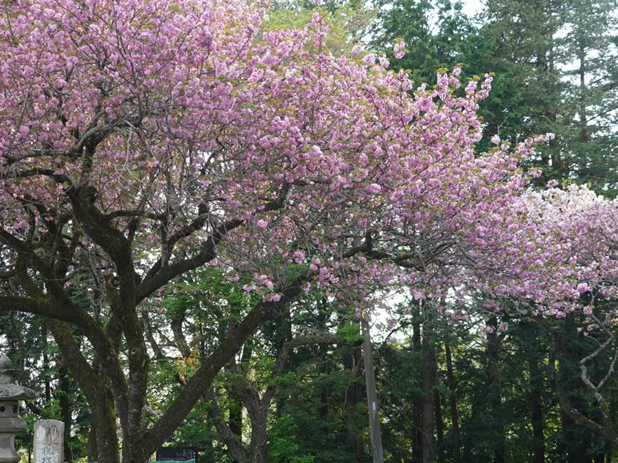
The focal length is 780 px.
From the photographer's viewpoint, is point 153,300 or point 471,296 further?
point 153,300

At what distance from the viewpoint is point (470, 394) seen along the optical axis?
2551 centimetres

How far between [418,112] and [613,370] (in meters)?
13.7

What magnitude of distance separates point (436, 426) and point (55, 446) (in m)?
18.3

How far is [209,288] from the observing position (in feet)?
59.7

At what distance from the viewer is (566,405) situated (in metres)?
19.7

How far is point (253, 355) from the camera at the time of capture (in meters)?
23.2

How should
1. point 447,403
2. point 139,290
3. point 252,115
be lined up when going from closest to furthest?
point 252,115, point 139,290, point 447,403

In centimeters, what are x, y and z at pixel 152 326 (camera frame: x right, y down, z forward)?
(-412, 251, 2036)

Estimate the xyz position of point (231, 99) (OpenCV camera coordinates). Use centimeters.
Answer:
(-86, -146, 852)

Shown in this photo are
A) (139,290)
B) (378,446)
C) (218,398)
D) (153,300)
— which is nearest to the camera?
(139,290)

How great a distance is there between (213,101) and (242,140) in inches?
29.8

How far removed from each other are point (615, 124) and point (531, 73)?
128 inches

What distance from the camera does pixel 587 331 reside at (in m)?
21.2

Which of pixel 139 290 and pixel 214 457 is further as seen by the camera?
pixel 214 457

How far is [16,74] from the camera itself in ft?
28.0

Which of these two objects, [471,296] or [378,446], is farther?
[378,446]

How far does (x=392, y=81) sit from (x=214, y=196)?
283 cm

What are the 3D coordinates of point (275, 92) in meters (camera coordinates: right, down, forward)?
(-0.39, -1.61, 8.98)

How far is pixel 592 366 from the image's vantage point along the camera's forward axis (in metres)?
22.7

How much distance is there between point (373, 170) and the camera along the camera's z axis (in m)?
9.70

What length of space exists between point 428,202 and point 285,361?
12.1 meters

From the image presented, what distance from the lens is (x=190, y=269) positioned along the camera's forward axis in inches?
412
